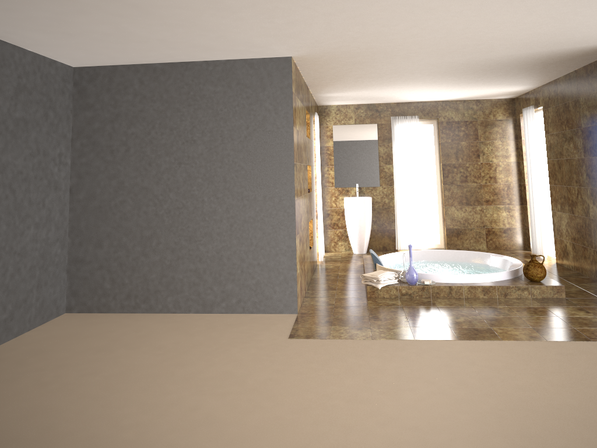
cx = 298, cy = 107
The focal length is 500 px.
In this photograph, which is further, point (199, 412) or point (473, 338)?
point (473, 338)

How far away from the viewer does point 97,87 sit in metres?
5.29

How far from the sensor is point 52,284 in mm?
4830

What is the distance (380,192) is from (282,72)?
13.8 feet

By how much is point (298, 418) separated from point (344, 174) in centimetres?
600

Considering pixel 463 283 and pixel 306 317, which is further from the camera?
pixel 463 283

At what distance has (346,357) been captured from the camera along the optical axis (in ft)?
11.9

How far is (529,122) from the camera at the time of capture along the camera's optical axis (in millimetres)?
7783

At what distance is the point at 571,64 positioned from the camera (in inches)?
231

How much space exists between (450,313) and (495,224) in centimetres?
408

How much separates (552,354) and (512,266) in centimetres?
228

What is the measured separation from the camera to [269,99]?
5.07 meters

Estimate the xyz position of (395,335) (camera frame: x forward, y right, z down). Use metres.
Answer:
(4.10, 0.79, 1.85)

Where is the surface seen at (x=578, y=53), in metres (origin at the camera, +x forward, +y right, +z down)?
(5.29, 2.94, -0.57)

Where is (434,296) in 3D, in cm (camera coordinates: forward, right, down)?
(526, 141, 196)

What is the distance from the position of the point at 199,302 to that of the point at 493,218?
5.41 meters

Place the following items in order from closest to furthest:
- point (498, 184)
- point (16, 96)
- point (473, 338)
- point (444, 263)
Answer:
point (473, 338) → point (16, 96) → point (444, 263) → point (498, 184)

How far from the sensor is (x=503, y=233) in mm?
8281

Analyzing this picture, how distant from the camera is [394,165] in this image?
8571mm

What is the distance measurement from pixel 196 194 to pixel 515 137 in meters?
5.78

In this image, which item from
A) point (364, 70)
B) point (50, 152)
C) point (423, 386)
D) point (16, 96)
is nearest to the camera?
point (423, 386)

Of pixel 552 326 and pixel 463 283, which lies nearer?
pixel 552 326

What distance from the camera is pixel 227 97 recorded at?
5124mm
